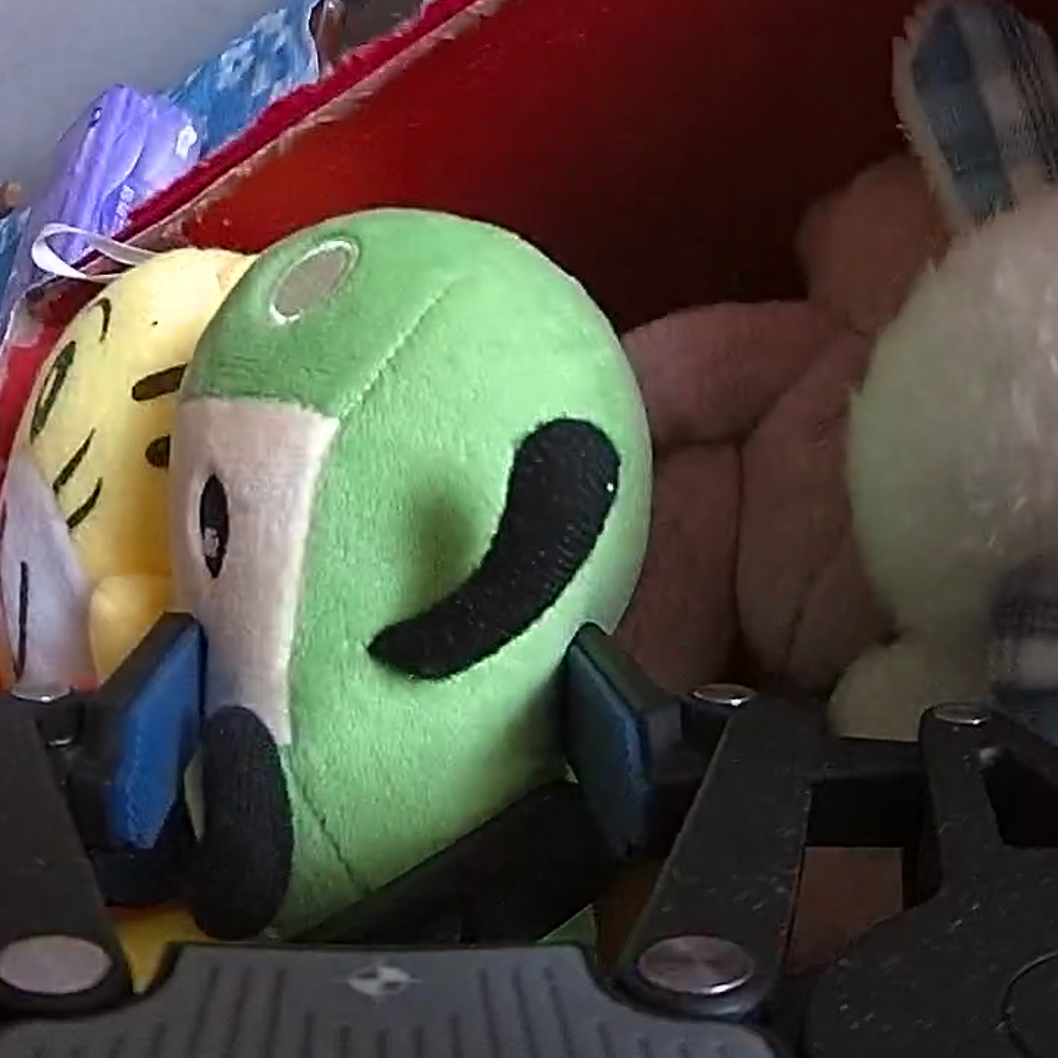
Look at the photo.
[request] Going straight to the yellow tiger plush at (106,382) from the brown plush at (723,366), does the wrist move toward the image's left or right side?
[reply] left
[request] Once the picture is given a quarter turn to the right, is the green plush at (428,426) positioned higher or lower than the brown plush at (723,366)?
[reply] higher
[request] Scanning the photo from the right edge inward, does the yellow tiger plush at (106,382) show up earlier than the green plush at (428,426)?
[reply] no
[request] Which side should I shove the red cardboard box at (826,12) from, right or left, so it slides out of the frame across the more distant side edge?
[reply] right
